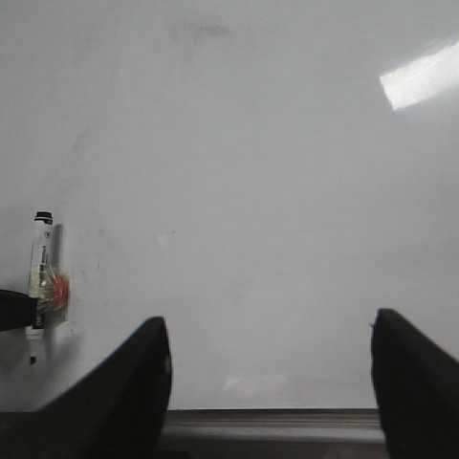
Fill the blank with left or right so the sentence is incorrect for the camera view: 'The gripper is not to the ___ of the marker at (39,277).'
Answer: Right
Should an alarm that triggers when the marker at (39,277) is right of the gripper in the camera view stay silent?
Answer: Yes
